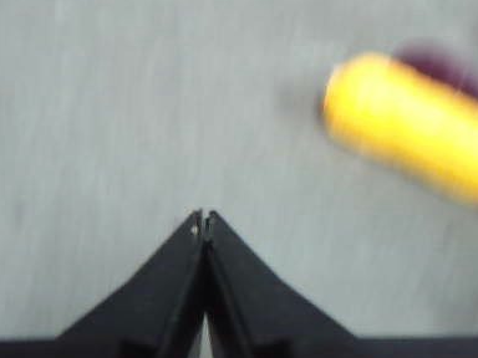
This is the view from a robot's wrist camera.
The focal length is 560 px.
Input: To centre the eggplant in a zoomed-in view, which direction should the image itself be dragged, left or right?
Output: left
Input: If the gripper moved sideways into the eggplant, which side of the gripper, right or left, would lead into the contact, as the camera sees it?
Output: right
